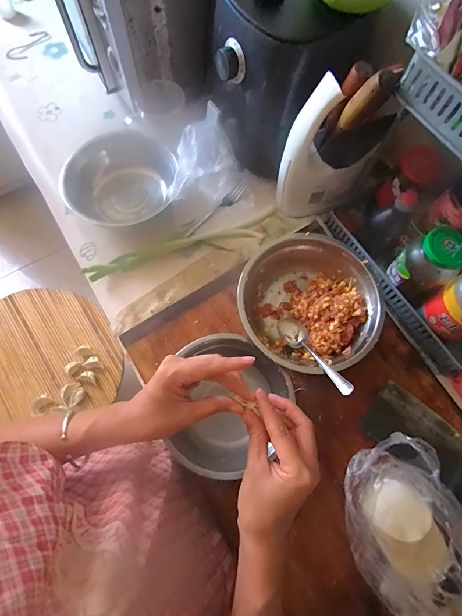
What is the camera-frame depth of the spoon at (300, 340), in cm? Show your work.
Edges: (279, 320), (352, 393)
Actual span across the line of sight ≈ 15.1 cm
Span in pixels = √((352 − 279)² + (393 − 320)²) = 103 px
Focal length ≈ 330 px
Depth = focal length × actual span / span in pixels = 330 × 15.1 / 103 = 48.4 cm
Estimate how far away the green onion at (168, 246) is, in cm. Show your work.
Edges: (81, 273), (276, 209)
Actual span across the line of sight ≈ 37.5 cm
Span in pixels = √((276 − 81)² + (273 − 209)²) = 205 px
Depth = focal length × actual span / span in pixels = 330 × 37.5 / 205 = 60.4 cm
